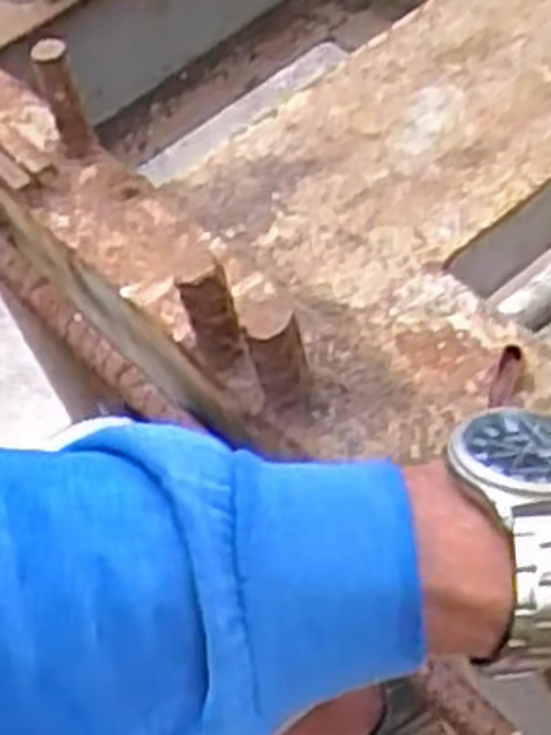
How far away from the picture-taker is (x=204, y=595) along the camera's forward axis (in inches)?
9.56

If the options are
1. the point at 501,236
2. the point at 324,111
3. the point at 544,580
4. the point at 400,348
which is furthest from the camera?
the point at 324,111

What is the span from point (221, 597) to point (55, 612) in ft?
0.12

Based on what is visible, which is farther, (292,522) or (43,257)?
(43,257)

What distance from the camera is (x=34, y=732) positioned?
0.25 metres

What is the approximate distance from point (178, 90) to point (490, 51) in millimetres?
260

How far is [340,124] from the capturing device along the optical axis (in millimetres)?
572

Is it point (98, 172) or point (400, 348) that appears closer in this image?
point (400, 348)

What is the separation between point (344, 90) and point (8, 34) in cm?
20.4

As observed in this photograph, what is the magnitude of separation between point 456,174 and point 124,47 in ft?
0.95

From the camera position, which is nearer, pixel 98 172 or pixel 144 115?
pixel 98 172

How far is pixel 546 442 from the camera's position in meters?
0.27

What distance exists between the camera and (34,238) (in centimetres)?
57.5

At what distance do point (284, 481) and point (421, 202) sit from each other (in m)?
0.28

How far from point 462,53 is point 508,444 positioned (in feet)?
1.21

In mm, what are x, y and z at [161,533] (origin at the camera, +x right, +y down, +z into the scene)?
(-25, 37, 254)

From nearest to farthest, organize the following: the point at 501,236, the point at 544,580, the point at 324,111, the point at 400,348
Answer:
the point at 544,580
the point at 400,348
the point at 501,236
the point at 324,111

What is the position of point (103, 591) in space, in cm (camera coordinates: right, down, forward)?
(-3.7, 4.9, 24.8)

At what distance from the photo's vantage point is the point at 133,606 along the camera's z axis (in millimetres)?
249

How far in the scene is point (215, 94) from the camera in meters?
0.79

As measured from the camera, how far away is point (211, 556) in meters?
0.25

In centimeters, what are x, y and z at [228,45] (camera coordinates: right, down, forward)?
(-2.9, -20.7, 80.3)

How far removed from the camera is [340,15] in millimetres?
814
